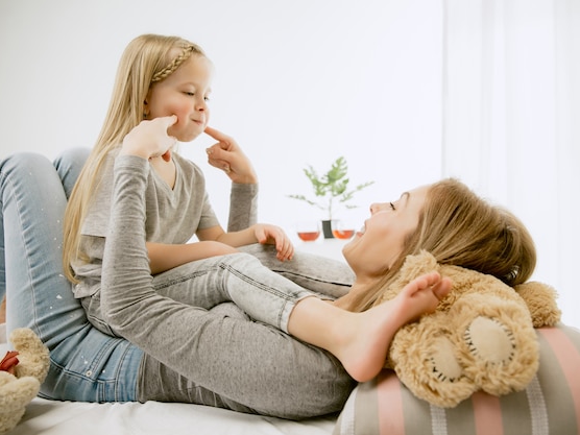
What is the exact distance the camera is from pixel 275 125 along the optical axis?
3574mm

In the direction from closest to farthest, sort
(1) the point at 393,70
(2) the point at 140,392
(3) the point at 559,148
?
(2) the point at 140,392
(3) the point at 559,148
(1) the point at 393,70

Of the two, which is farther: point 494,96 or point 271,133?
point 271,133

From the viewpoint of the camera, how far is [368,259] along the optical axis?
3.49 feet

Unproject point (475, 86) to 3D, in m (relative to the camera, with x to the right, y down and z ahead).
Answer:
(1.05, -0.75, 2.82)

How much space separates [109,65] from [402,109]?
2.08m

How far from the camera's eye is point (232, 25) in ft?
11.7

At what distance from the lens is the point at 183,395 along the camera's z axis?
3.39 ft

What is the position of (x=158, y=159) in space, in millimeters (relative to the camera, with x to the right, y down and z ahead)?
(-381, -169, 1437)

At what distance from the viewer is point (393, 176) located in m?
3.39

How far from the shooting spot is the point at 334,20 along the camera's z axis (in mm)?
3486

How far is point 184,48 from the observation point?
147 cm

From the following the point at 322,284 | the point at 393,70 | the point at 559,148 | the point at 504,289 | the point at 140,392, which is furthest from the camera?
the point at 393,70

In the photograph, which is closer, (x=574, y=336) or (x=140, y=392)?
(x=574, y=336)

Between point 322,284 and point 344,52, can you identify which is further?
point 344,52

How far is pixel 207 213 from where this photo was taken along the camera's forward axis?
170 centimetres

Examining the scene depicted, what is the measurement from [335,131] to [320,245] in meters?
1.26

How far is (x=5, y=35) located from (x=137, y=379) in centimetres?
342

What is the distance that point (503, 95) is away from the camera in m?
2.77

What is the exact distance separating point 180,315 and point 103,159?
0.58 metres

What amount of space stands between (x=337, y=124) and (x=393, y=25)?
29.8 inches

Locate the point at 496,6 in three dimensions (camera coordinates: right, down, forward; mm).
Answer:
(1146, -1172, 2765)

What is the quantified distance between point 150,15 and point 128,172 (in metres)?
2.91
